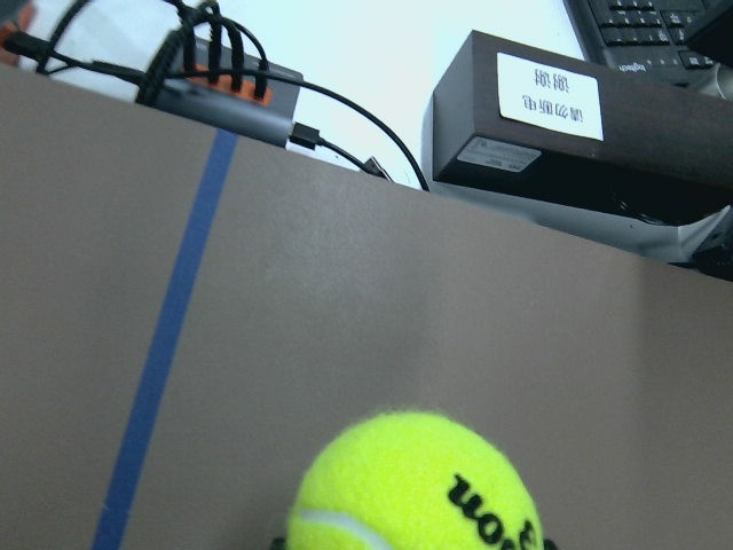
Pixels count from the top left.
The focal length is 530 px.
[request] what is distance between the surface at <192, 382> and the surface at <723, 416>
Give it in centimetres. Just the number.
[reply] 27.9
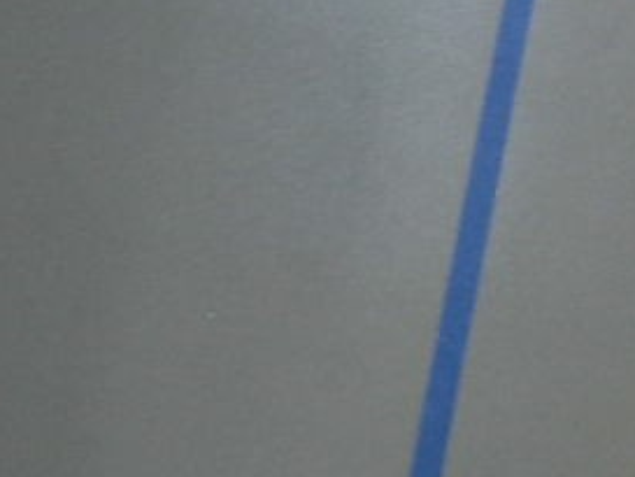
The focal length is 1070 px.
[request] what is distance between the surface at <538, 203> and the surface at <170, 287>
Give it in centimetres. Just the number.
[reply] 12.2
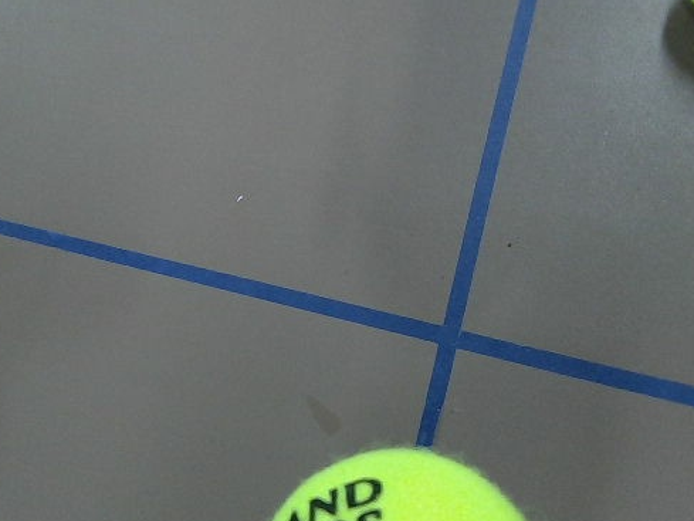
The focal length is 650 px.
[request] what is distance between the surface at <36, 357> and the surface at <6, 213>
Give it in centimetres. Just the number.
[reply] 10.3
